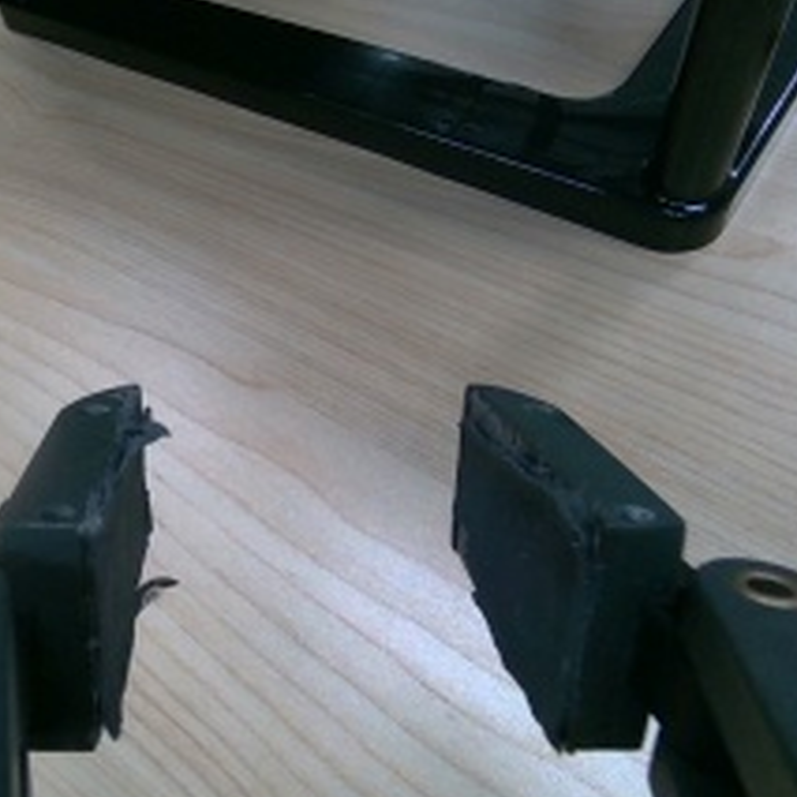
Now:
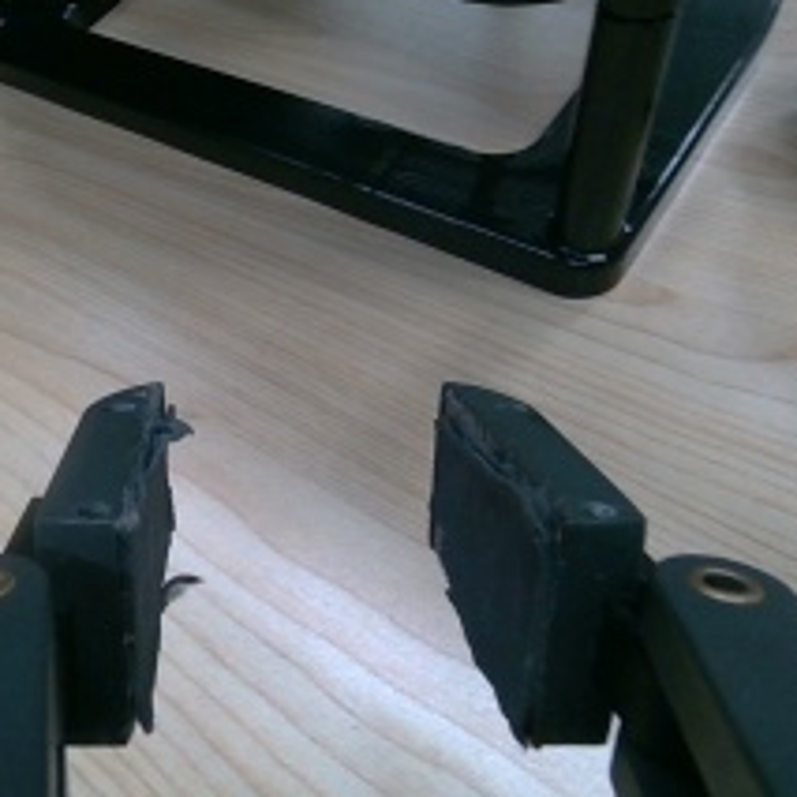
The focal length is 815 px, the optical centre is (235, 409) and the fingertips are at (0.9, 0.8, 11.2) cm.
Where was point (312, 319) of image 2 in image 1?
[385, 282]
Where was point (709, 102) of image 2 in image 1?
out of view
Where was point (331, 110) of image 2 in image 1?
[394, 54]
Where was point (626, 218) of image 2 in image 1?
[733, 164]
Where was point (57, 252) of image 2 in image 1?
[109, 216]
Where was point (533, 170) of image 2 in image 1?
[626, 115]
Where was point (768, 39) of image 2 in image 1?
out of view
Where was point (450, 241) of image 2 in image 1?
[535, 194]
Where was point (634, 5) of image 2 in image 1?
out of view
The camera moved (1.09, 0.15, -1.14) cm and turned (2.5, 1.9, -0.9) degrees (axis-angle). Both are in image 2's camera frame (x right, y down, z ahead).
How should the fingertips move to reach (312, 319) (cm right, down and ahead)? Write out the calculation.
Match in image 1: (385, 282)
Lens distortion: small
Corrected for the turn = (385, 282) rotated by (-2.5, -1.9, 0.9) degrees = (358, 321)
Shift in x = 358 - 312 = 46 px
Pixels from centre = 358 - 235 = 123 px
Depth = (focal length * move right - pixels from centre * move ahead) / shift = (815 * 1.09 - 123 * (-1.14)) / 46 = (888.35 - (-140.22)) / 46 = 1028.57 / 46 = 22.4 cm
Right of the camera = (x - centre x) * depth / focal length = (312 - 235) * 22.4 / 815 = 2.1 cm
Down from the camera = (y - centre y) * depth / focal length = (319 - 409) * 22.4 / 815 = -2.5 cm
Offset = (right, down, depth) - fingertips = (2.1, -2.5, 22.4) - (0.9, 0.8, 11.2) = (1.2, -3.3, 11.2) cm
Between the fingers? no
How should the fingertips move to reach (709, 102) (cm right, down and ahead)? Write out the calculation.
Match in image 1: out of view, so can't triangulate
Depth by eye: about 22.8 cm
Right of the camera: about 13.4 cm
Down from the camera: about -8.7 cm
Offset = (right, down, depth) - fingertips = (13.4, -8.7, 22.8) - (0.9, 0.8, 11.2) = (12.5, -9.5, 11.6) cm
Between the fingers? no
